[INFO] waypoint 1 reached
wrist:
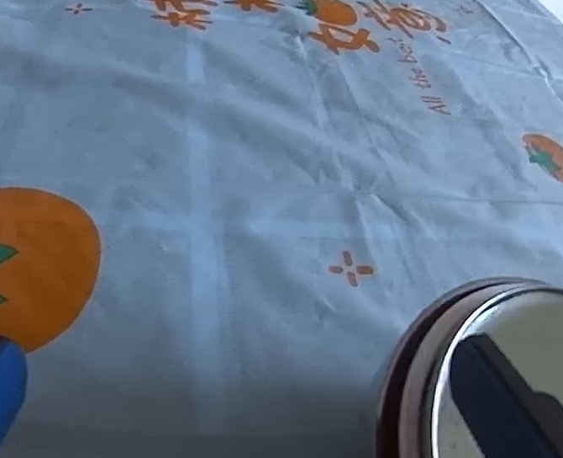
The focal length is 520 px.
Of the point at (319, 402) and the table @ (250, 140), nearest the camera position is the point at (319, 402).
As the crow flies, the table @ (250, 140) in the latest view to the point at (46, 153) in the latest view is 111 millimeters.
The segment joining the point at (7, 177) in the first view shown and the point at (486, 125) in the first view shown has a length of 318 millimeters.
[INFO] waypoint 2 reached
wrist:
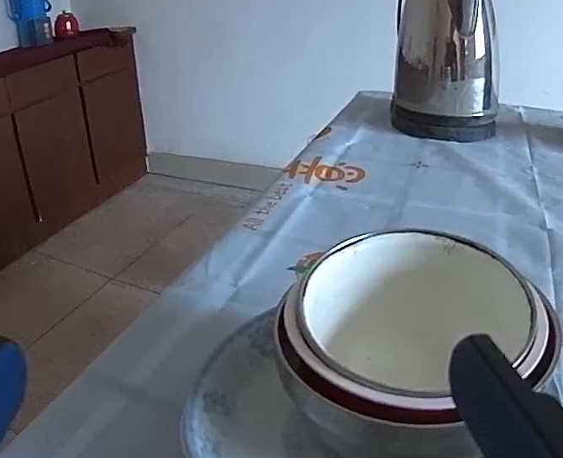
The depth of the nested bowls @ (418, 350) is 243 millimeters.
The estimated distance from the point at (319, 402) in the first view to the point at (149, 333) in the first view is 71 millimeters.
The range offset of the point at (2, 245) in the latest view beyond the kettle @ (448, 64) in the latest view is 1215 millimeters.
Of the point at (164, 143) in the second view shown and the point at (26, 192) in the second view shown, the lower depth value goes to the point at (26, 192) in the second view shown.
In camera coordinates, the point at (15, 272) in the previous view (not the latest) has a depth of 195 millimeters.
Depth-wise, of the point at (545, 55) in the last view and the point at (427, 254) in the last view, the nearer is the point at (427, 254) in the last view.
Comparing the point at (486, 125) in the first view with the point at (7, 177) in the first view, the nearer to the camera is the point at (7, 177) in the first view.
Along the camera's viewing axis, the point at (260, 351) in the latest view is 279 millimeters out.
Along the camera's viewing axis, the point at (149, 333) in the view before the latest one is 194 millimeters out.
